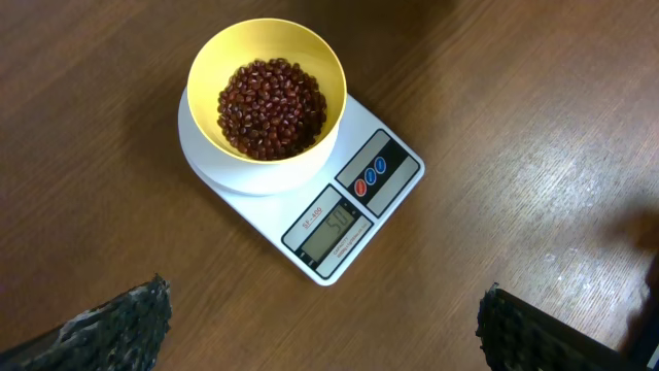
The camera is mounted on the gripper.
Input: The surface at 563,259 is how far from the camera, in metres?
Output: Measured from the camera, the surface at 563,259 is 0.333 metres away.
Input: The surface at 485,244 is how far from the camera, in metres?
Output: Measured from the camera, the surface at 485,244 is 0.329 metres away.
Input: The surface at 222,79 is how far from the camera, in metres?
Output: Measured from the camera, the surface at 222,79 is 0.286 metres away.
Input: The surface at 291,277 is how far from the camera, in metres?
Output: Measured from the camera, the surface at 291,277 is 0.309 metres away.
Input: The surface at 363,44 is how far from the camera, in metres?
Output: Measured from the camera, the surface at 363,44 is 0.364 metres away.
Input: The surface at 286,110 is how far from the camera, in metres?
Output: Measured from the camera, the surface at 286,110 is 0.286 metres away.
